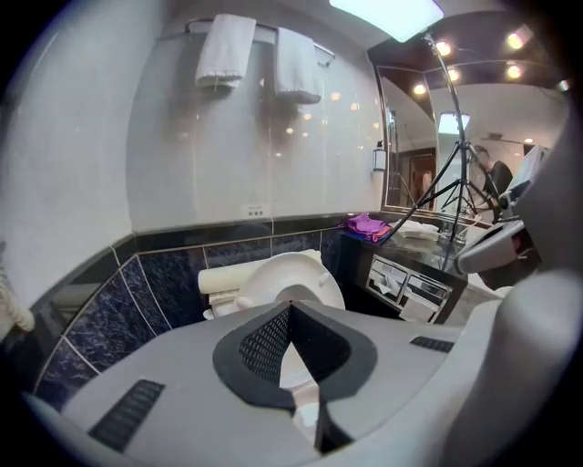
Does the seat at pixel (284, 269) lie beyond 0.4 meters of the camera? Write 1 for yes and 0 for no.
0

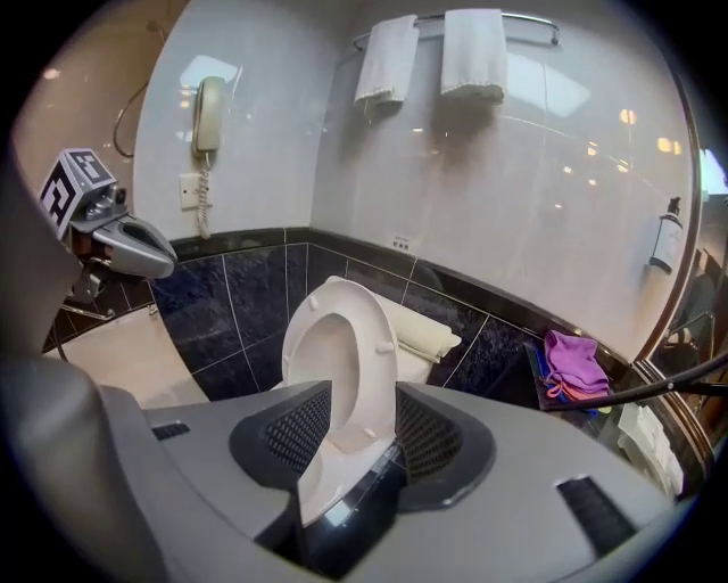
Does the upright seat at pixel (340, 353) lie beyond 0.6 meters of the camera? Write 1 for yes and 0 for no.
0

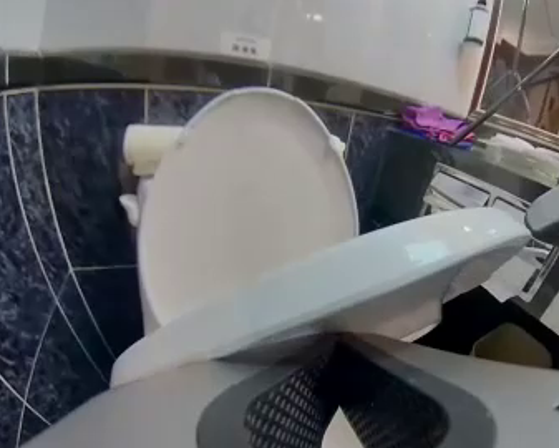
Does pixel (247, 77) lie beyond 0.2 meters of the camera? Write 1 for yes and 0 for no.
1

